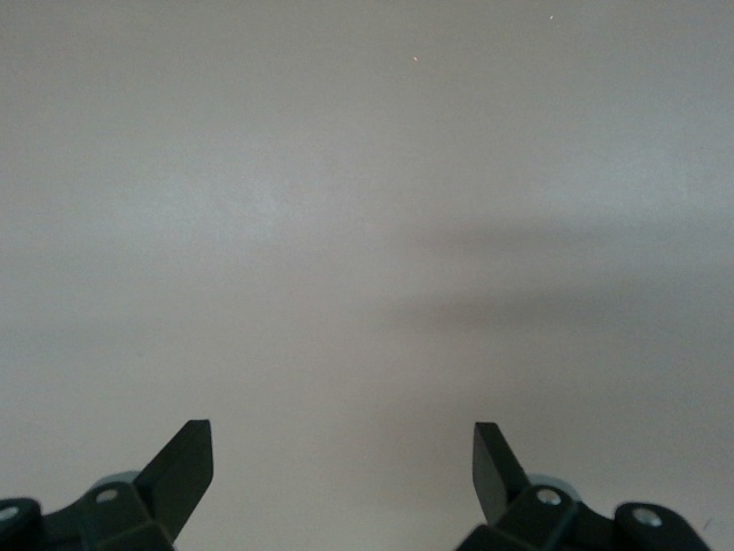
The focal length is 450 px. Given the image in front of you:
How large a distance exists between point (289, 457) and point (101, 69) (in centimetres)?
52.0

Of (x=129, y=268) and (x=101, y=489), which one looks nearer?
(x=101, y=489)

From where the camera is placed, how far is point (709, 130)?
48.8 centimetres

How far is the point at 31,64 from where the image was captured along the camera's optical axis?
515mm

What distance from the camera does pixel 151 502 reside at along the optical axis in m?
0.11

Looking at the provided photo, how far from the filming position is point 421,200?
51.5cm

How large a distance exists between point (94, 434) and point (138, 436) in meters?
0.06

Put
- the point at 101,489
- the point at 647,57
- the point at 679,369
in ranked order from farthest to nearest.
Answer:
1. the point at 679,369
2. the point at 647,57
3. the point at 101,489

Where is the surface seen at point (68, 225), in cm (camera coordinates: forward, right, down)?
(54.0, -36.9, -6.8)

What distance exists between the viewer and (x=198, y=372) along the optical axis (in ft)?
1.84

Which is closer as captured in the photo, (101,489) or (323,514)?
(101,489)

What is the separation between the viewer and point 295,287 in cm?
53.9

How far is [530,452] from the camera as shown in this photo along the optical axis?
584 mm

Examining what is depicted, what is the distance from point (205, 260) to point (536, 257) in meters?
0.39

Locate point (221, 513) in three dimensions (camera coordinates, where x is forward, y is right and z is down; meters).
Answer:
(0.592, -0.198, 0.311)

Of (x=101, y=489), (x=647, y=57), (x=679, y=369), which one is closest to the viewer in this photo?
(x=101, y=489)

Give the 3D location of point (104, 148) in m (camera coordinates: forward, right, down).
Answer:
(0.525, -0.315, -0.158)

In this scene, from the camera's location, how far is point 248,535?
59.5 cm

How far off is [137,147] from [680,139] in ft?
2.04

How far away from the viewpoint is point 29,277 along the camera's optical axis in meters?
0.55

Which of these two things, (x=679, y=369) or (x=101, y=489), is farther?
(x=679, y=369)

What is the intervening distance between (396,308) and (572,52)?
346 mm

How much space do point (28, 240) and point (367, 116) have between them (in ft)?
1.45
